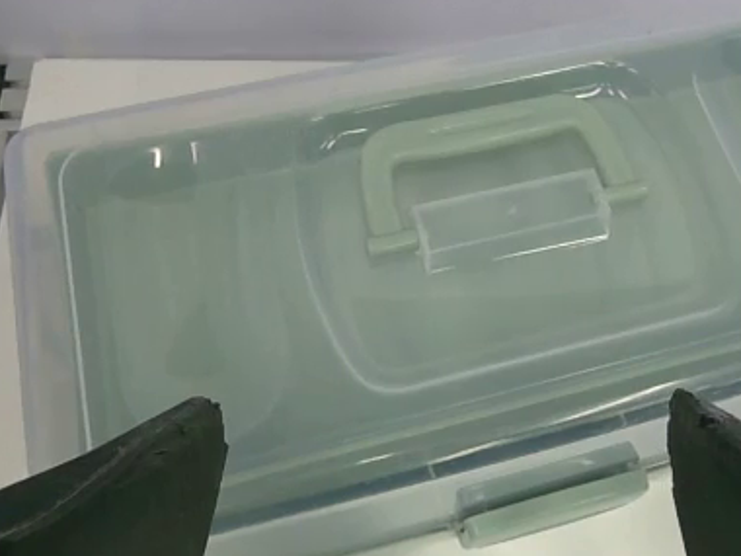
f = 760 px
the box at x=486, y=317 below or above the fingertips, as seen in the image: Above.
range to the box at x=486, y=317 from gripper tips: 6.3 inches.
